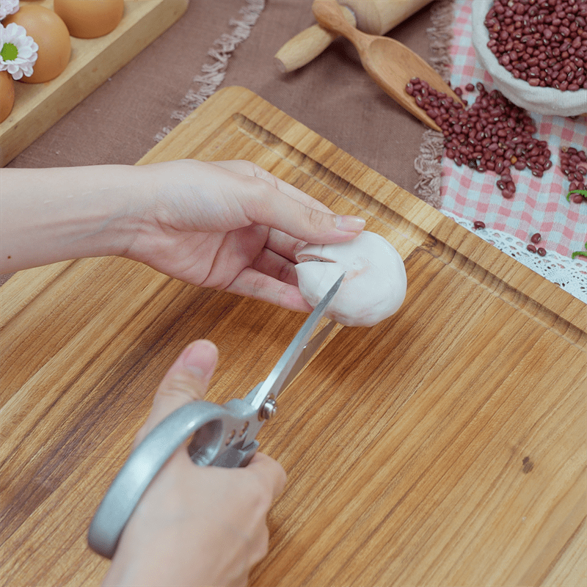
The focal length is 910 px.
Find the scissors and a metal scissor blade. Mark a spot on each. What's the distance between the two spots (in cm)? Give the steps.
Scissors: at (205, 434), depth ≈ 45.6 cm
Metal scissor blade: at (295, 352), depth ≈ 49.9 cm
Difference in the image plane ≈ 5.9 cm
Depth difference = 49.9 − 45.6 = 4.3 cm
Total distance = √(difference in the image plane² + depth difference²) = √(5.9² + 4.3²) = 7.3 cm
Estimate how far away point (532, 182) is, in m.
0.709
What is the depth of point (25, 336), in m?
0.599
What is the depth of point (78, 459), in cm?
56.1
